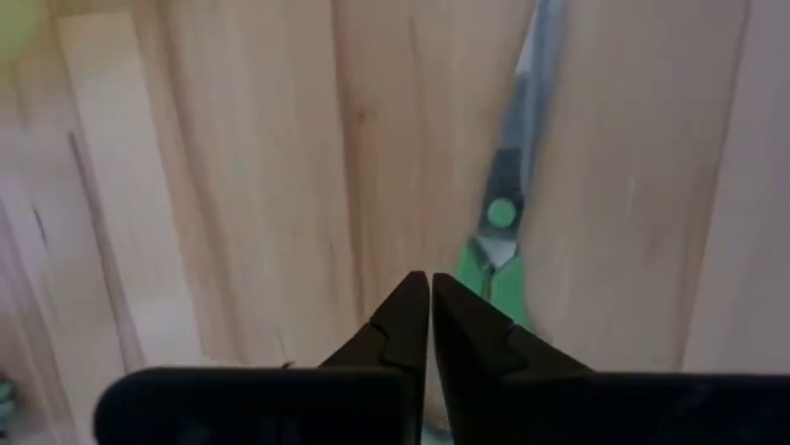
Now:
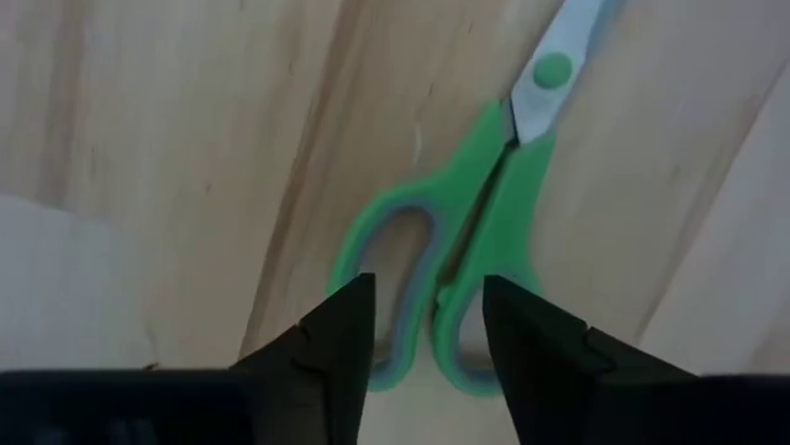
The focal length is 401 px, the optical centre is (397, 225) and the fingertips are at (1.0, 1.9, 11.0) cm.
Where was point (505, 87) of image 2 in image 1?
[472, 234]
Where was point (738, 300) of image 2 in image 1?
out of view
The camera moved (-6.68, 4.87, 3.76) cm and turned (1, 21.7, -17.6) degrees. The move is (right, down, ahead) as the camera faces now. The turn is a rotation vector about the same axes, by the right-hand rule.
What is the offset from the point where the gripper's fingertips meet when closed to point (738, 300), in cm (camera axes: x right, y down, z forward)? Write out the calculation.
Same point in image 1: out of view, so can't triangulate
Estimated depth ≈ 17.0 cm
Right of the camera ≈ 14.7 cm
Down from the camera ≈ 3.2 cm
Offset = (right, down, depth) − fingertips = (14.7, 3.2, 17.0) − (1.0, 1.9, 11.0) = (13.7, 1.3, 6.0) cm
If I closed now, would that point be between the fingertips? no
